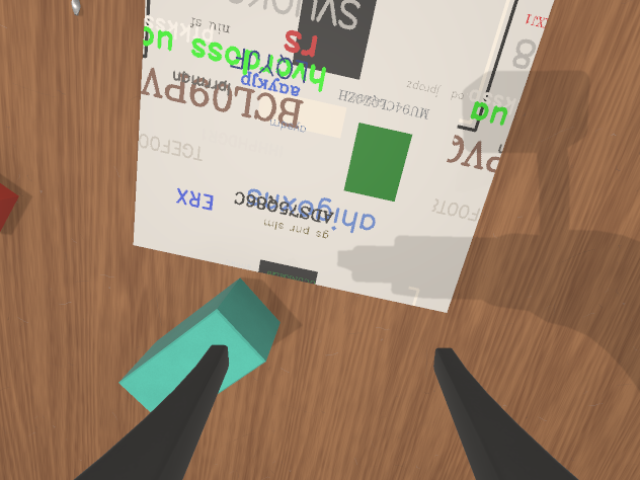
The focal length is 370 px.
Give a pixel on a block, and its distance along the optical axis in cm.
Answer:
[220,326], 20.6 cm

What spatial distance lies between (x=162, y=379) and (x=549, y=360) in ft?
0.816

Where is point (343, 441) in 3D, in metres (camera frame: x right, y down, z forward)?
(0.019, 0.152, 0.279)

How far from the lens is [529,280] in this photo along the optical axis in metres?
0.232

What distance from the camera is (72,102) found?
0.224 metres

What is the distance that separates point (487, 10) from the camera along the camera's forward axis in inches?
7.57

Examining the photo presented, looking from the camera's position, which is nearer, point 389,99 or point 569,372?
point 389,99

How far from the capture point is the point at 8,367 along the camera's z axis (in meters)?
0.284

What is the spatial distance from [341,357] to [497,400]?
0.378 ft

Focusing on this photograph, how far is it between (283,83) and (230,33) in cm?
3.7

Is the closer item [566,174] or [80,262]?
[566,174]

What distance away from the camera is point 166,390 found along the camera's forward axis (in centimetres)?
22.1

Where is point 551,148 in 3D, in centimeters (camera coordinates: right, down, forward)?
(13.2, -5.2, 20.9)

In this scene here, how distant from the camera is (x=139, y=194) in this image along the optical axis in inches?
9.31

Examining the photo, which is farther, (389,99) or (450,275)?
(450,275)

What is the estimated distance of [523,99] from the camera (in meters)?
0.203

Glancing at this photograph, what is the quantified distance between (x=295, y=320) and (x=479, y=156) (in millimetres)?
155

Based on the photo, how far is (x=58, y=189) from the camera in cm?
24.0
